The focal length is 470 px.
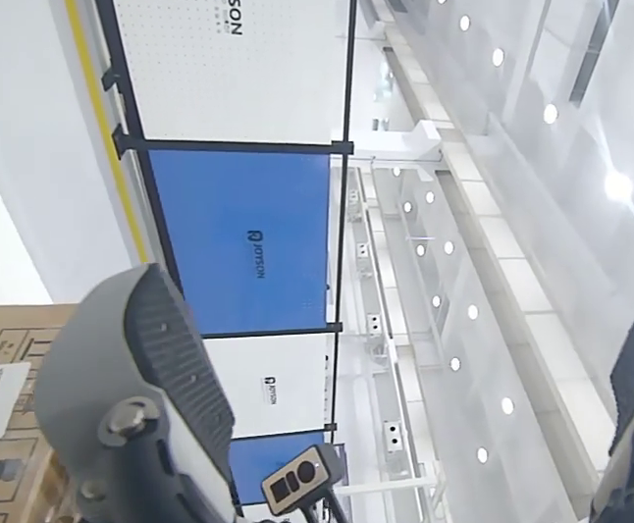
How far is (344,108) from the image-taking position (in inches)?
96.98

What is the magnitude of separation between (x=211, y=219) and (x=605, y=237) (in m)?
4.606

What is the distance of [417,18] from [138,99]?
7.313 meters

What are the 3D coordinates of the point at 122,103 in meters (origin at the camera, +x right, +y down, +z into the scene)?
(-0.923, -0.758, 2.450)

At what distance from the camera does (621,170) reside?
4822 millimetres

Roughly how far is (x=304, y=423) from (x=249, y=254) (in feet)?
6.305

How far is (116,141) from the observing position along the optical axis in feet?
8.239

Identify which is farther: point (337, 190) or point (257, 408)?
point (257, 408)

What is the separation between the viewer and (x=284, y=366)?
3687 mm

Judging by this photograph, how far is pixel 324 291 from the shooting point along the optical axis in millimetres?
3245

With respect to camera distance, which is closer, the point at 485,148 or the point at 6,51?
the point at 6,51

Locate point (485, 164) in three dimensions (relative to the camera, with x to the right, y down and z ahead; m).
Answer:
(2.583, -1.516, 6.966)

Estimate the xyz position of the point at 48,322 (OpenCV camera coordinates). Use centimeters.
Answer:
(-16.2, 3.7, 31.4)

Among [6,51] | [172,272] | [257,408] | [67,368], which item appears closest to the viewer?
[67,368]

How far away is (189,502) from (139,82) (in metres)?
2.573

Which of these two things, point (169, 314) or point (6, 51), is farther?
point (6, 51)

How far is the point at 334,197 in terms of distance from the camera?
9.383 feet

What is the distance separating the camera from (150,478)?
0.075 meters

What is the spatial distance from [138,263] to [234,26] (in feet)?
4.366

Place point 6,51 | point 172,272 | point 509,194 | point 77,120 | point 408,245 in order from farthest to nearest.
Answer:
point 408,245, point 509,194, point 172,272, point 77,120, point 6,51

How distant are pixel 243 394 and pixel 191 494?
156.71 inches

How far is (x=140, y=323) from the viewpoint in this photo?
0.094 m

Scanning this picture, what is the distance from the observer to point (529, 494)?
213.05 inches
